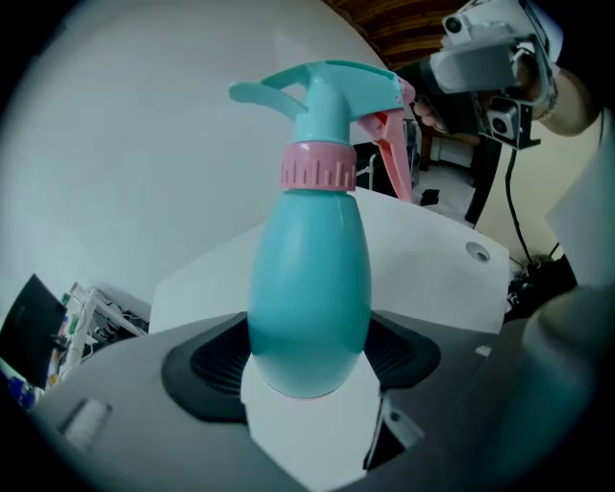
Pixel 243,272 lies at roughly 0.311 m from the camera.
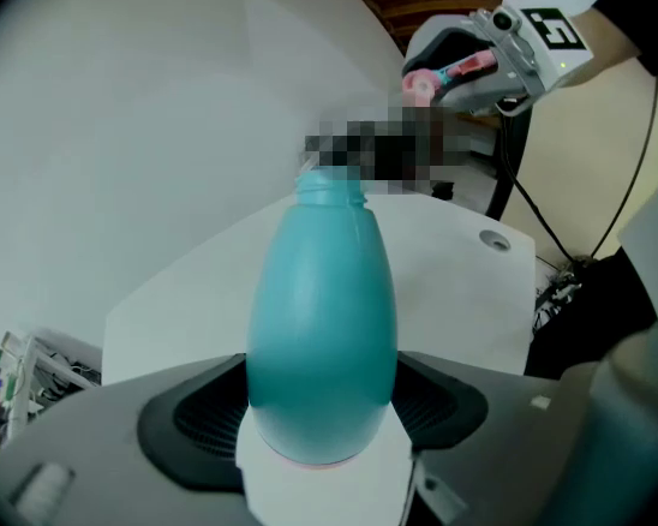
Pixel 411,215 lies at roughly 0.362 m from the camera.
